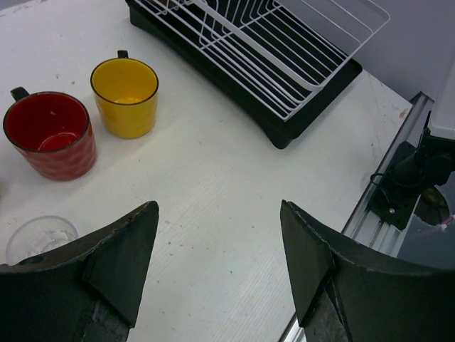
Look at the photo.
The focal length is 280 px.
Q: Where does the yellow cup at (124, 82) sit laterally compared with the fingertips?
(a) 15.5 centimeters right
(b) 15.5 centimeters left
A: b
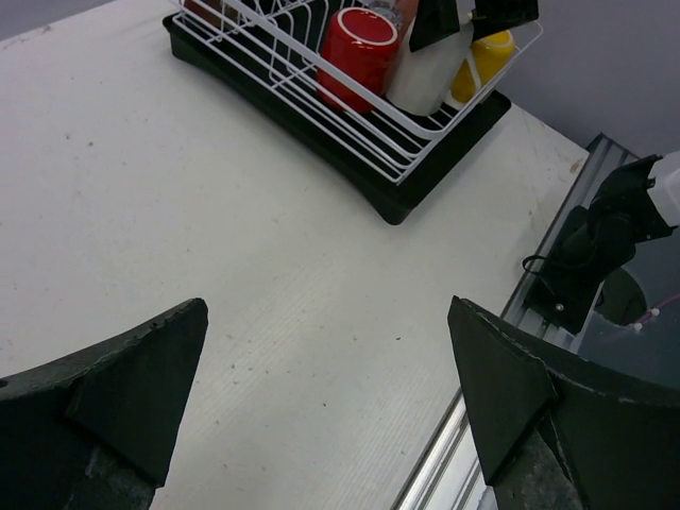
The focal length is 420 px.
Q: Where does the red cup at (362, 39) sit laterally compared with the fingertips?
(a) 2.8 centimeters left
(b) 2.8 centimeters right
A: b
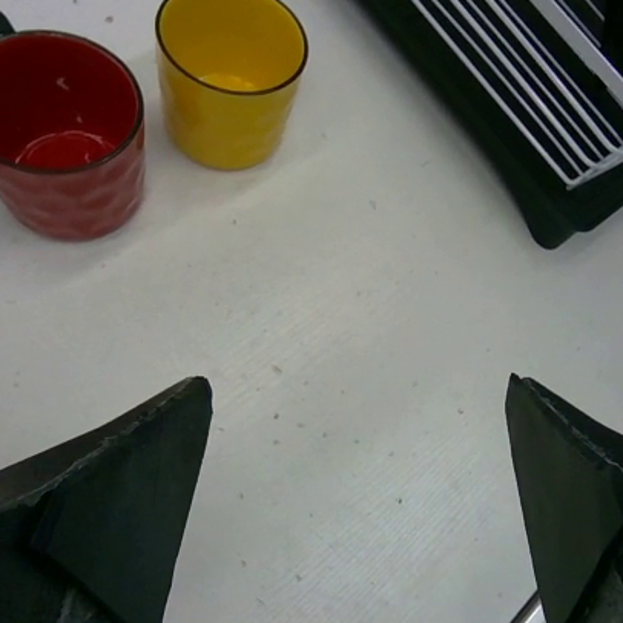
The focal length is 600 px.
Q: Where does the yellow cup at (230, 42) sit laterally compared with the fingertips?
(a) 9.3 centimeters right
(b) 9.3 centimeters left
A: b
